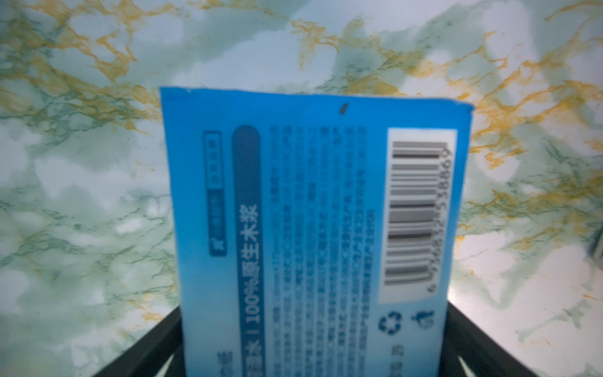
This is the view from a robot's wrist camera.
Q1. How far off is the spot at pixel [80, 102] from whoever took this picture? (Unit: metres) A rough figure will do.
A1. That's 0.11 m.

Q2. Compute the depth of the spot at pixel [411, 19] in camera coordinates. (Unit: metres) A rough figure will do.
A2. Estimated at 0.11 m.

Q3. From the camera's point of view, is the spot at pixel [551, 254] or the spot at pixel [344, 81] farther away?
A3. the spot at pixel [551, 254]

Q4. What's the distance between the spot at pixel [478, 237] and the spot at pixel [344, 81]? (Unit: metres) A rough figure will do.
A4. About 0.12 m apart.

